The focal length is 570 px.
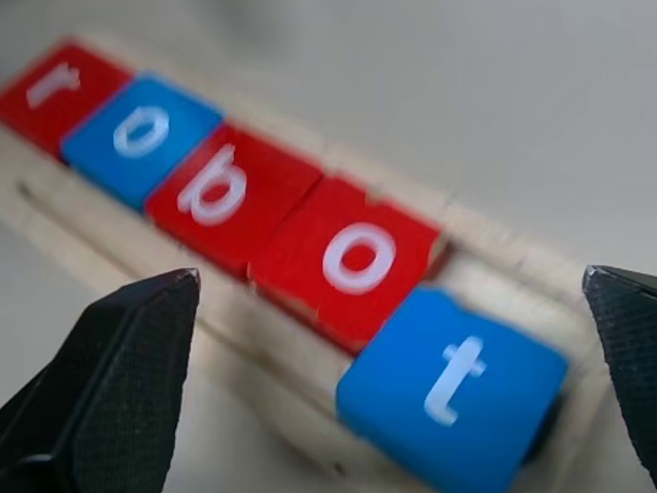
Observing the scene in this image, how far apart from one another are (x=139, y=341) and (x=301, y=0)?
0.440ft

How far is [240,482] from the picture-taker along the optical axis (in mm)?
106

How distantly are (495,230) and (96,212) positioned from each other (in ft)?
0.320

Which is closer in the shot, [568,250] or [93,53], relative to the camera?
[568,250]

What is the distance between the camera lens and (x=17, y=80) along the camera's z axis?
156 millimetres

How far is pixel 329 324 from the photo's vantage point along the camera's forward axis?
0.110 metres

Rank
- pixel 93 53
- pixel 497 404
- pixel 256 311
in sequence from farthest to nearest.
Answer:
pixel 93 53
pixel 256 311
pixel 497 404

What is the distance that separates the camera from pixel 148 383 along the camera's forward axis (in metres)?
0.077

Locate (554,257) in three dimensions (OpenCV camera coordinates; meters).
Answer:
(0.048, 0.002, 0.120)

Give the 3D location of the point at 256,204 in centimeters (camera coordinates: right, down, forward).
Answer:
(-1.6, -1.0, 12.7)

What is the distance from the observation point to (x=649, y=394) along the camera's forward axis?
80 mm

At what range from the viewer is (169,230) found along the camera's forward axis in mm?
127

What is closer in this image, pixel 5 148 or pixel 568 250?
pixel 568 250

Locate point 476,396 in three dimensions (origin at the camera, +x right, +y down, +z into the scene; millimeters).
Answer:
(25, 25, 95)

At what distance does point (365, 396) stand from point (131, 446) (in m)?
0.041

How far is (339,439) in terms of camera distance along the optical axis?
107 mm

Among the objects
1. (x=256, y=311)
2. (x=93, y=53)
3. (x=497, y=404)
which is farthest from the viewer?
(x=93, y=53)

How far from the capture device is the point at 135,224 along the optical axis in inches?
5.52

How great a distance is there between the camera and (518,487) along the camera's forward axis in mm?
98

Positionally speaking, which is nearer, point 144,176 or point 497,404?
point 497,404

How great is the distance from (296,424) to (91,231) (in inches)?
2.88

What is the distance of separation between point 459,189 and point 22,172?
11.6cm

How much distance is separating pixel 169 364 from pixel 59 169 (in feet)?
0.294
